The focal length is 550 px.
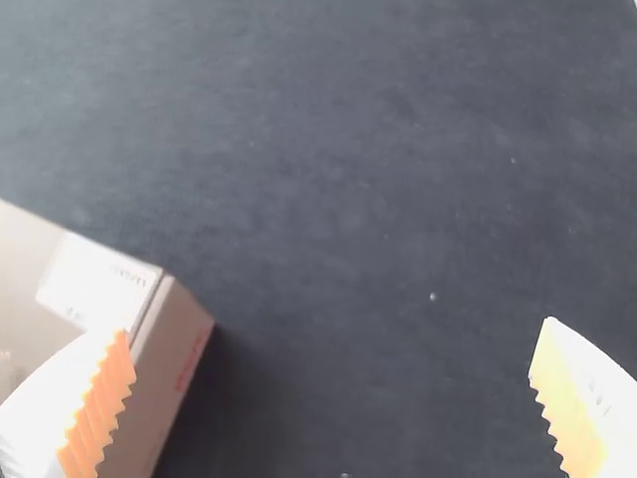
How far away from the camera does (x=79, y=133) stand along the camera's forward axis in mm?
430

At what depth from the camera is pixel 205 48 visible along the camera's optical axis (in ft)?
1.50

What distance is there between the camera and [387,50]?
1.447 ft

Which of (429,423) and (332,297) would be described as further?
(332,297)

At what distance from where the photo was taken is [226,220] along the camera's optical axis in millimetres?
385

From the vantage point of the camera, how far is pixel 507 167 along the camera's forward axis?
15.29 inches

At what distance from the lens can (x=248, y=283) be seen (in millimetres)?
365

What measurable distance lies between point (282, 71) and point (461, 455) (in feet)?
1.08

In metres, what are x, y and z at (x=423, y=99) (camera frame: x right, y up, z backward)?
(0.077, 0.121, -0.417)

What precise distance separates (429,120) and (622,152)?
0.17 meters

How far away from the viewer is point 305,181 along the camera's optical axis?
1.290 feet

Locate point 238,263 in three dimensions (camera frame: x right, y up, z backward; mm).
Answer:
(-60, -8, -372)

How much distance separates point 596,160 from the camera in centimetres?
38.7

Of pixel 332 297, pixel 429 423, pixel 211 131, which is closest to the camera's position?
pixel 429 423

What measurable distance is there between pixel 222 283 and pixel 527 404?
219 mm

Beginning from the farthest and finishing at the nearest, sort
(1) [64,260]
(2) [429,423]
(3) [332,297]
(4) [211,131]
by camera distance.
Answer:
(4) [211,131]
(3) [332,297]
(2) [429,423]
(1) [64,260]

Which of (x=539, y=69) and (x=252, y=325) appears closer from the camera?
(x=252, y=325)

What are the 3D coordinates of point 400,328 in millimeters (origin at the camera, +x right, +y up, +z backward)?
(48, -49, -347)

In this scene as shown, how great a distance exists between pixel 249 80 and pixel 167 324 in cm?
23.9

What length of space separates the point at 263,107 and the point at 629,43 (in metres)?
0.38

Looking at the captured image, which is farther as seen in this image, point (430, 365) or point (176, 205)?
point (176, 205)

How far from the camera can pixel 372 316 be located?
13.83 inches

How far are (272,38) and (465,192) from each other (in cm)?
22.2
